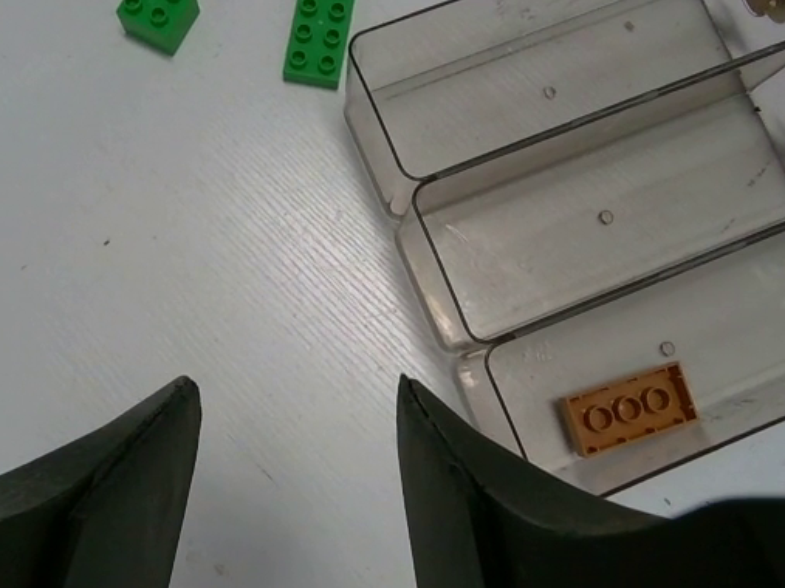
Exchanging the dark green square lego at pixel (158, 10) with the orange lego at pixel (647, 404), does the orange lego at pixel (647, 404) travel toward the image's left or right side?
left

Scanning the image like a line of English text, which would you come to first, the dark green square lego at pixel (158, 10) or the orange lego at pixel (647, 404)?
the dark green square lego

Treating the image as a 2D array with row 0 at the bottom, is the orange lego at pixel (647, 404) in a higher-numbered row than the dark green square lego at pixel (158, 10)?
no

